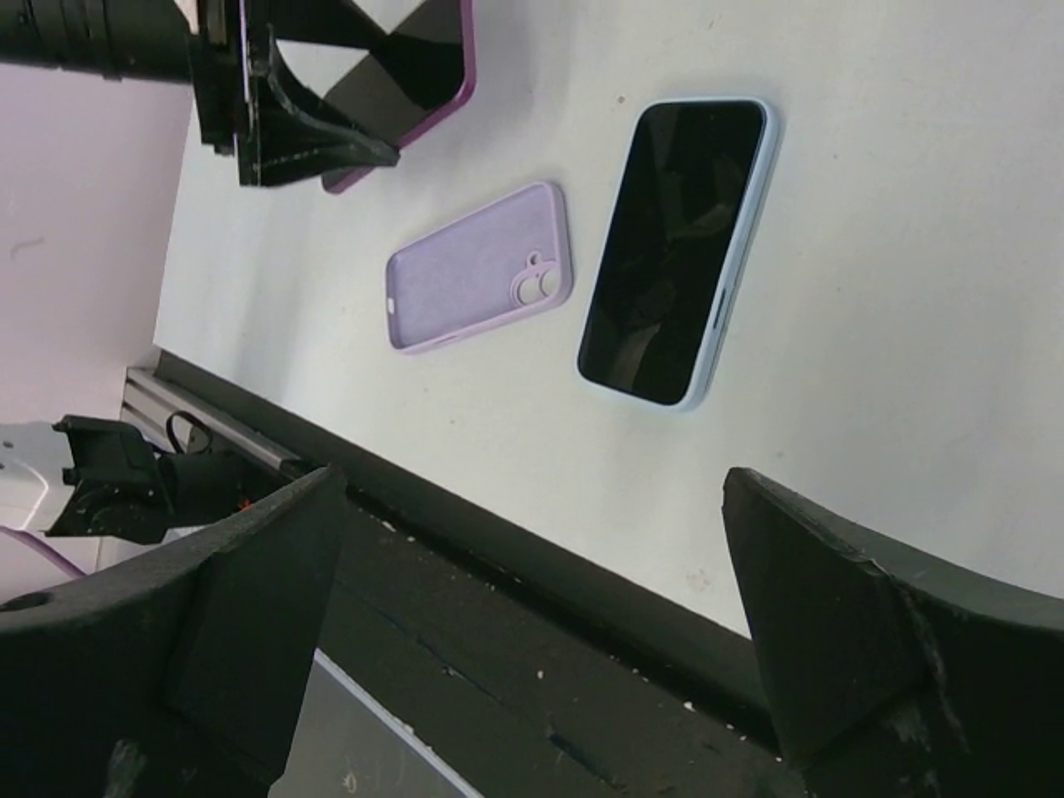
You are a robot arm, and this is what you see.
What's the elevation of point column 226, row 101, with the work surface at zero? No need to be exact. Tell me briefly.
Its height is 16cm.
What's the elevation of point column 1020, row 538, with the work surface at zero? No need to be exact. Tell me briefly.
Its height is 0cm.
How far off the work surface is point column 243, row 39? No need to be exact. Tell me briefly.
It's 16cm up.
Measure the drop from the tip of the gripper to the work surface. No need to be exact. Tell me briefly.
The drop is 17cm.
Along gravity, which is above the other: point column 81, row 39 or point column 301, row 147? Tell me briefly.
It's point column 81, row 39.
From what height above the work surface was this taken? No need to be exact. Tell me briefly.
The camera is at 29cm.
